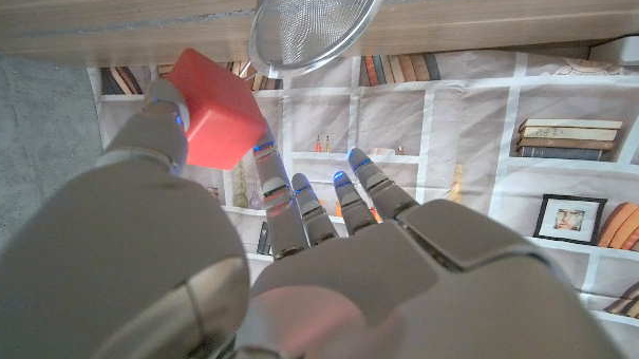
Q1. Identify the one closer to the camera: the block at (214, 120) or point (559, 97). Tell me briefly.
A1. That's the block at (214, 120).

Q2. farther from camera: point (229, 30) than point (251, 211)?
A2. No

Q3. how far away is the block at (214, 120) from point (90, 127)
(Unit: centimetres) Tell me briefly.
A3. Somewhere around 95.4 centimetres.

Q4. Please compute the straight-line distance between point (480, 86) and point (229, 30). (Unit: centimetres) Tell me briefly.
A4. It comes to 49.0 centimetres.

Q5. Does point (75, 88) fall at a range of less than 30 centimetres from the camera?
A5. No

